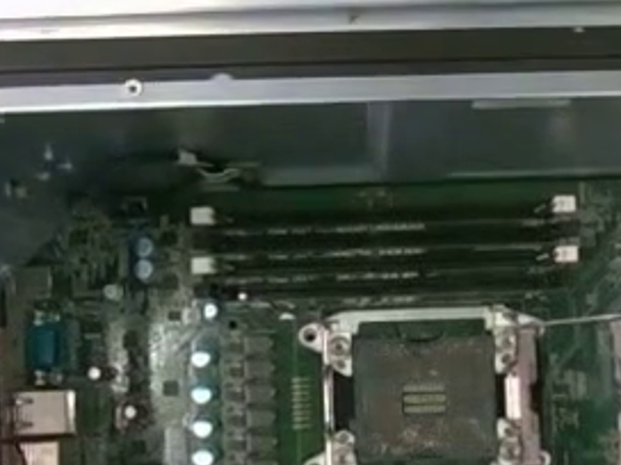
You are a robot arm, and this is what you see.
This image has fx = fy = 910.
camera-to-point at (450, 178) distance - 383 millimetres
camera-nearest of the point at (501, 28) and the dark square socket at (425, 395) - The point at (501, 28)
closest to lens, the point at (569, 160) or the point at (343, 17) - The point at (569, 160)
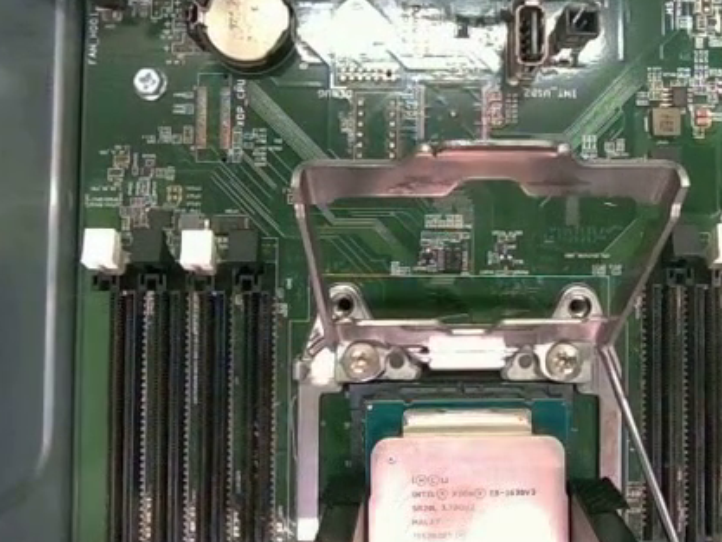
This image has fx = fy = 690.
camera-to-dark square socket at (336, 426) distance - 164 millimetres
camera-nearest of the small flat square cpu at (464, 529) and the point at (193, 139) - The small flat square cpu at (464, 529)
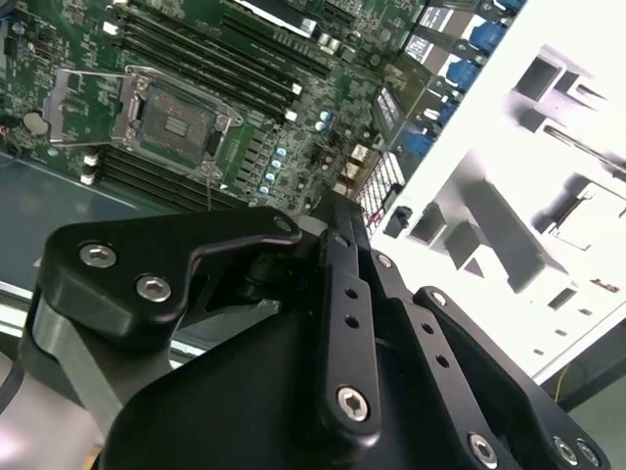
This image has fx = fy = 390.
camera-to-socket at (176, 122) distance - 336 millimetres
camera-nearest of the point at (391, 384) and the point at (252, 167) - The point at (391, 384)
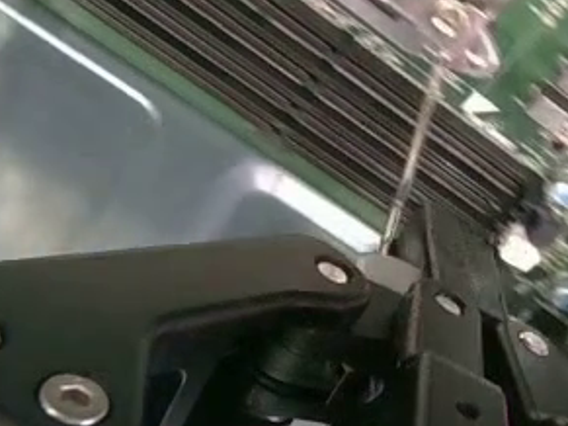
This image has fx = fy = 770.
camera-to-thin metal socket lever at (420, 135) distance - 208 millimetres
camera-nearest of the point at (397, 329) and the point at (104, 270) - The point at (104, 270)
